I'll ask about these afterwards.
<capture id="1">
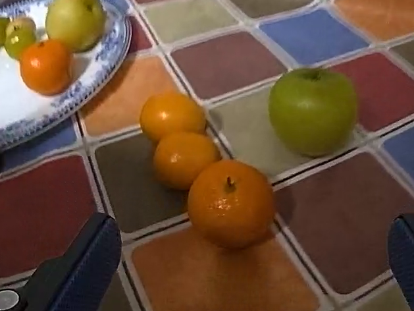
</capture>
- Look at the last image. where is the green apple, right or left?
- Right.
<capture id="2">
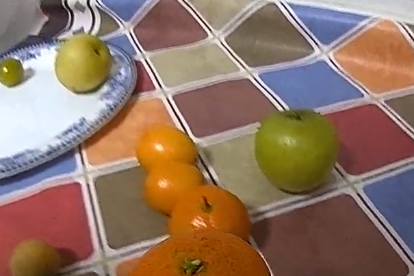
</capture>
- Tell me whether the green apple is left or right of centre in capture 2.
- Right.
